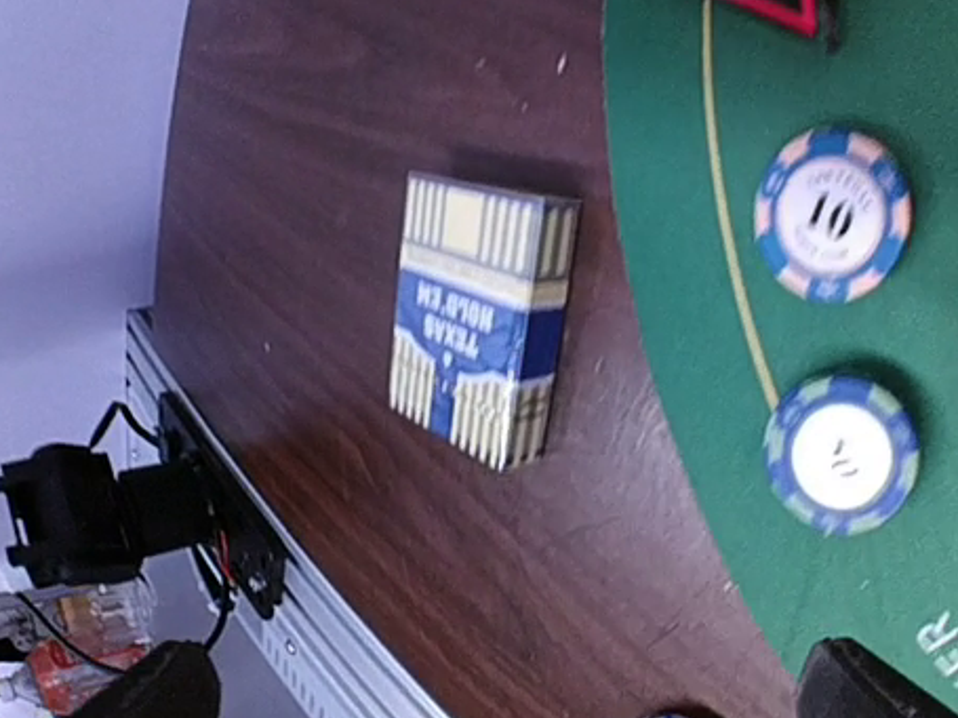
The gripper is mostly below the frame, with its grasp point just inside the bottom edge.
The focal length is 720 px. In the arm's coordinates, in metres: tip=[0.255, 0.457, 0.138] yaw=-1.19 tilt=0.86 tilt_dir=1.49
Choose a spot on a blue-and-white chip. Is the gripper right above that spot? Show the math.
Blue-and-white chip: at (834, 203)
Where the gripper would land: (813, 503)
Gap right in the image ≈ 0.005 m
Gap up in the image ≈ 0.074 m
Image right, in the arm's axes = (cos(yaw), sin(yaw)) = (cos(-1.19), sin(-1.19)) = (0.372, -0.928)
Image up, in the arm's axes = (-sin(yaw), cos(yaw)) = (0.928, 0.372)
Move = gap right * image right + gap up * image up = 0.005 * (0.372, -0.928) + 0.074 * (0.928, 0.372) = (0.071, 0.023) m
Target = tip + move = (0.255, 0.457) + (0.071, 0.023) = (0.326, 0.480) m
Length of the move = sqrt(0.071^2 + 0.023^2) = 0.075 m
Lined up (within 0.02 m)? 0.075 >= 0.02, so no
